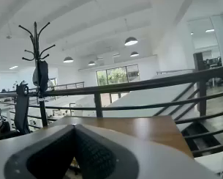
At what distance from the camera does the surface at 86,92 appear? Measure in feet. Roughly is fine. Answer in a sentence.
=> Relative to the camera, the surface at 86,92 sits at a depth of 4 ft.
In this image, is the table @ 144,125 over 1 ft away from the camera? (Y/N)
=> Y
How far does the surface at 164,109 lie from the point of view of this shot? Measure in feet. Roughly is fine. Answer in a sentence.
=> The range from the camera to the surface at 164,109 is 8 ft.
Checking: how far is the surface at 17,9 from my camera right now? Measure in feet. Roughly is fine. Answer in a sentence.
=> The estimated depth of the surface at 17,9 from the camera is 7 ft.
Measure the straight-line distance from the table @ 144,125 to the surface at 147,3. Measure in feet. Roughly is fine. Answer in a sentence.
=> The distance from the table @ 144,125 to the surface at 147,3 is 15 ft.
